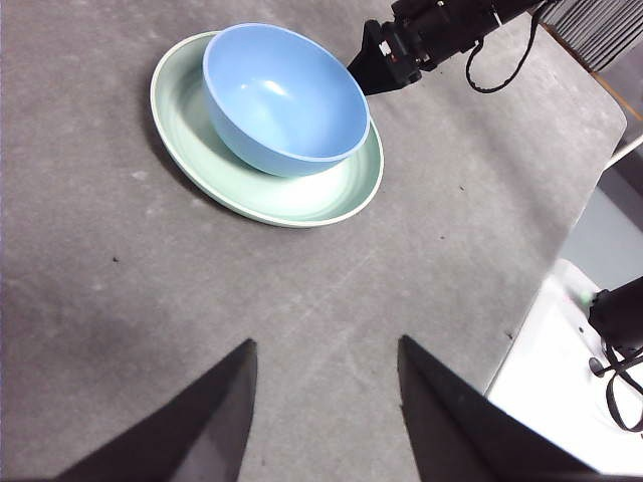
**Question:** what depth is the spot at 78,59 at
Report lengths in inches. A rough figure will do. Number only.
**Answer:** 14

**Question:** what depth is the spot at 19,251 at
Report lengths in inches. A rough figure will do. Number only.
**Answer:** 11

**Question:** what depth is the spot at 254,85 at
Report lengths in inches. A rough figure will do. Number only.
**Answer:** 16

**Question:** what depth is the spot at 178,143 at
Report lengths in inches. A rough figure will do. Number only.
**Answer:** 13

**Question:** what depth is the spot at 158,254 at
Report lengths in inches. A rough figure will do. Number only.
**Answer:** 12

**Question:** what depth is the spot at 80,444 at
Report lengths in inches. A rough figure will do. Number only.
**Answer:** 9

